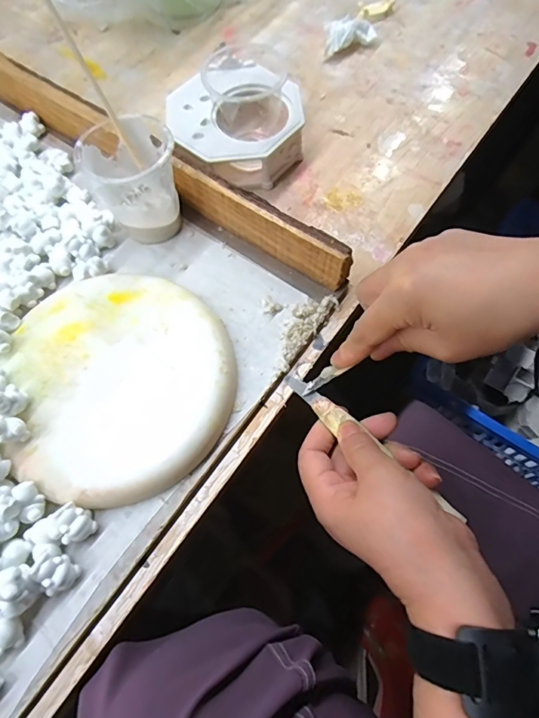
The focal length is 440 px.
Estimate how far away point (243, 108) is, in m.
0.37
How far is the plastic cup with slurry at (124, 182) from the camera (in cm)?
33.6
